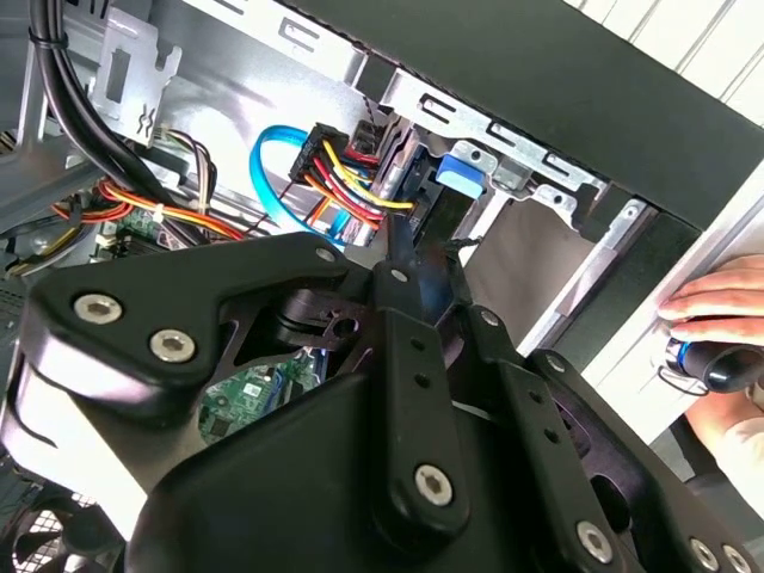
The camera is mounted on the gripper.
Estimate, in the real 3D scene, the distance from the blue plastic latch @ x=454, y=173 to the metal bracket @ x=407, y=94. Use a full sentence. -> The distance of the blue plastic latch @ x=454, y=173 from the metal bracket @ x=407, y=94 is about 3.3 centimetres.
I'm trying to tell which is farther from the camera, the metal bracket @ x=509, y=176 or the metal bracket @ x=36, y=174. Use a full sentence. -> Of the metal bracket @ x=509, y=176 and the metal bracket @ x=36, y=174, the camera is farther from the metal bracket @ x=36, y=174.
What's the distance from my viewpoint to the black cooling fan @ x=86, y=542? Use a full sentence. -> The image puts the black cooling fan @ x=86, y=542 at a depth of 32.9 centimetres.
